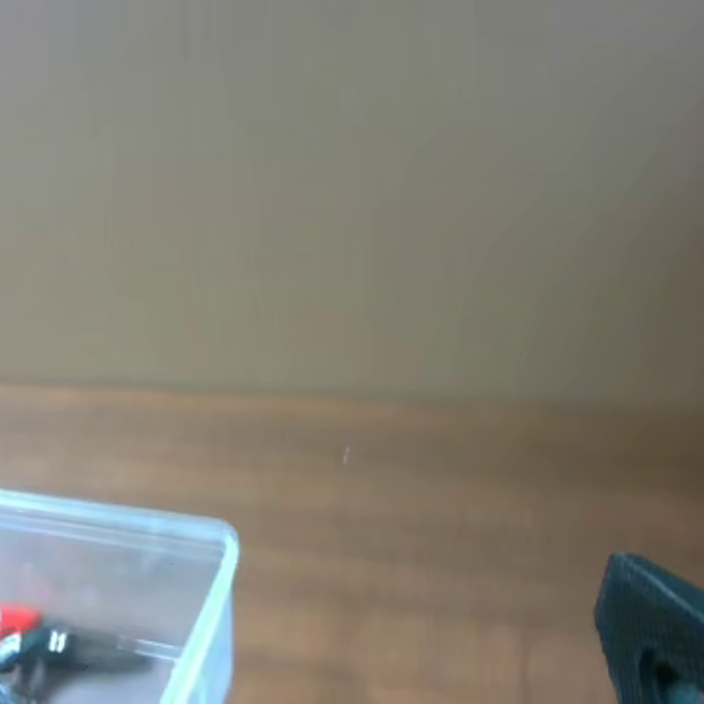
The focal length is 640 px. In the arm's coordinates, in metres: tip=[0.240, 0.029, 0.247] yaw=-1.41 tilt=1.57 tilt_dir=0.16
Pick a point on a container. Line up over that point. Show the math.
Container: pixel (124, 570)
Spot straight below the gripper: below the picture
Offset right in the picture ~ -0.108 m
Offset up in the picture ~ 0.215 m
Picture right, in the arm's axes = (cos(yaw), sin(yaw)) = (cos(-1.41), sin(-1.41)) = (0.160, -0.987)
Picture up, in the arm's axes = (-sin(yaw), cos(yaw)) = (0.987, 0.160)
Move = offset right * picture right + offset up * picture up = -0.108 * (0.160, -0.987) + 0.215 * (0.987, 0.160) = (0.195, 0.141) m
New position = tip + move = (0.240, 0.029) + (0.195, 0.141) = (0.435, 0.170) m
Length of the move = sqrt(0.195**2 + 0.141**2) = 0.241 m
Lined up already (within 0.02 m)? 0.241 >= 0.02, so no
